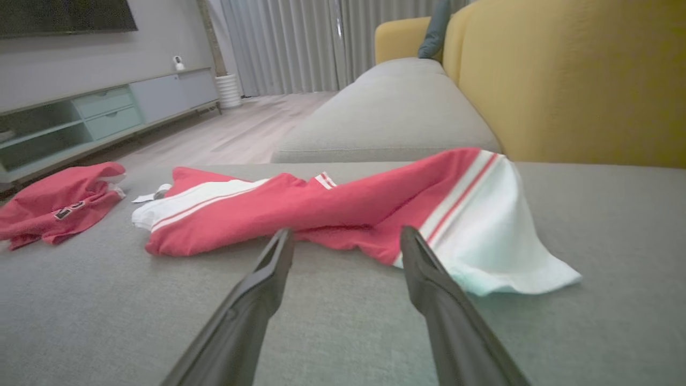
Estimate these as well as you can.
Input: What's the as-the-crow-flies distance from the garment seen at (x=343, y=206) to the spot at pixel (x=535, y=281)? Reply in plain English.
Output: The garment seen at (x=343, y=206) and the spot at pixel (x=535, y=281) are 151 mm apart.
Input: What's the z-distance of the garment seen at (x=343, y=206) from the camera? Reply in plain English.
Output: Looking through the camera, the garment seen at (x=343, y=206) is about 224 mm away.
Input: how far away is the spot at pixel (x=303, y=372) from the camera in this shot
Reply in plain English.
Output: Measured from the camera, the spot at pixel (x=303, y=372) is 159 mm away.
Input: Camera distance of the spot at pixel (x=375, y=332)? Reply in plain English.
Output: The spot at pixel (x=375, y=332) lies at roughly 173 mm from the camera.
Input: I need to know: is the spot at pixel (x=535, y=281) over 100 mm from the camera?
Output: yep
Input: Say the depth of the spot at pixel (x=289, y=30). Reply in plain English.
Output: Relative to the camera, the spot at pixel (x=289, y=30) sits at a depth of 3365 mm.
Input: In terms of distance from the camera, by what margin does the spot at pixel (x=241, y=89) exceed the spot at pixel (x=439, y=76)? Reply in plain English.
Output: Seen from the camera, the spot at pixel (x=241, y=89) lies further off than the spot at pixel (x=439, y=76) by about 2654 mm.
